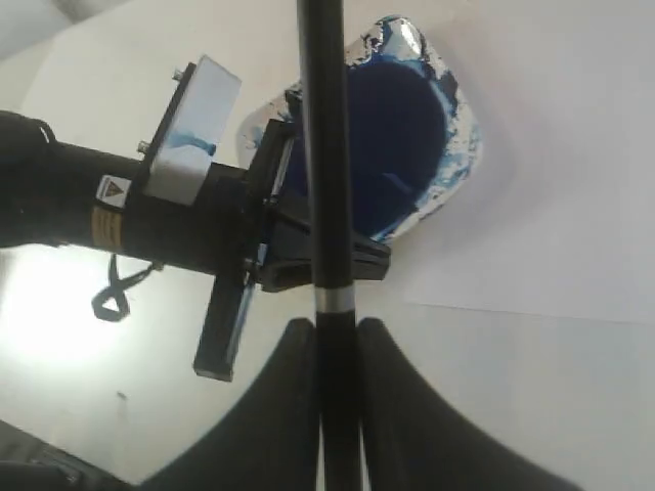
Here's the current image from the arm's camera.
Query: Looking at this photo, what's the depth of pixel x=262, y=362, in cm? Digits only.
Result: 45.3
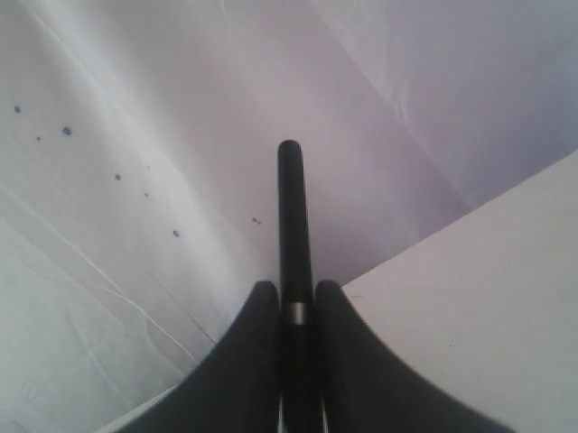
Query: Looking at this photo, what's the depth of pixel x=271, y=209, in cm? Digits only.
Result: 56.1
